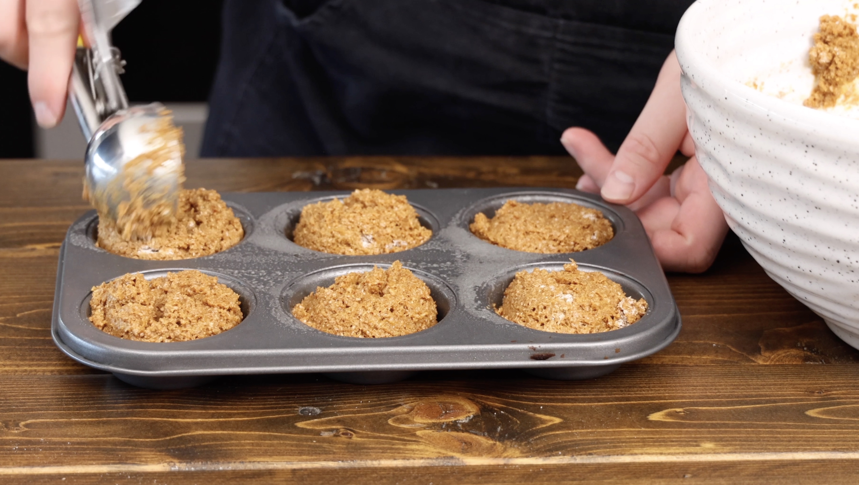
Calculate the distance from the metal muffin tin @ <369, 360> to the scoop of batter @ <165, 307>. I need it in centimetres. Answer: 9.5
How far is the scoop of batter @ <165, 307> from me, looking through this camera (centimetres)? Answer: 52.0
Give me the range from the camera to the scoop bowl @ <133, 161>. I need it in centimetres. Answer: 56.9
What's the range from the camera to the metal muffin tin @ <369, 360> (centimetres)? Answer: 48.9
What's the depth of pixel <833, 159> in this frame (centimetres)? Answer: 44.5
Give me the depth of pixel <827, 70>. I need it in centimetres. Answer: 55.5
